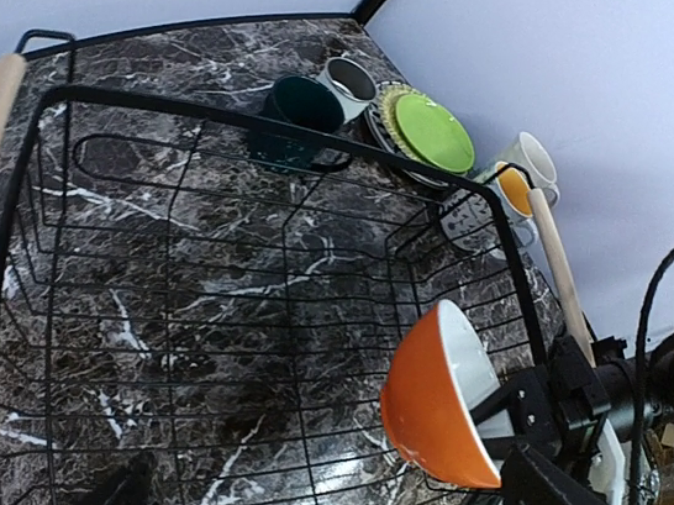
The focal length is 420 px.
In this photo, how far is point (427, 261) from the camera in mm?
560

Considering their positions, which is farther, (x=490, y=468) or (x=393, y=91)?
(x=393, y=91)

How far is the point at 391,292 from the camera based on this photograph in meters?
0.503

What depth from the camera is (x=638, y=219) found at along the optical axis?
61.2cm

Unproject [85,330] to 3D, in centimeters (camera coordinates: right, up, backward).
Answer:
(-20.7, -6.5, -30.4)

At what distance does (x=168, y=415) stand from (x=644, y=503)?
0.989 m

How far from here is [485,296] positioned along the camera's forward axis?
0.599 metres

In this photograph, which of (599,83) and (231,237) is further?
(599,83)

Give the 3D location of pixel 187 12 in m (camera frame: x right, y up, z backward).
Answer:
(-0.213, 0.344, -0.515)

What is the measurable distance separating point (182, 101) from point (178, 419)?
0.818 ft

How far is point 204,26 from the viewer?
0.521 m

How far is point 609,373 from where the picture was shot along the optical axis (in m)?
0.234

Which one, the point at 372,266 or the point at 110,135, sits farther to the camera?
the point at 372,266

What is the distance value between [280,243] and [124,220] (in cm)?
16.4

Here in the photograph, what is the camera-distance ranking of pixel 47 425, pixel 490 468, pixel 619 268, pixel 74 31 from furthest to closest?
1. pixel 619 268
2. pixel 74 31
3. pixel 47 425
4. pixel 490 468

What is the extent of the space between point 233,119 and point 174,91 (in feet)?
0.723

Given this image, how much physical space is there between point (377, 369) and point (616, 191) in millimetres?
533

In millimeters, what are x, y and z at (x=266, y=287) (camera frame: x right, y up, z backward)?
(-70, -34, -415)

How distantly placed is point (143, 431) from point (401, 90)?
1.905 feet

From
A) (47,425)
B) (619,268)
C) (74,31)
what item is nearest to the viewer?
(47,425)

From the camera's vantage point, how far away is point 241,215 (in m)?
0.433

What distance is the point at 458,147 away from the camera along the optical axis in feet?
2.080

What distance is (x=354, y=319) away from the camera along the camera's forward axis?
458 mm
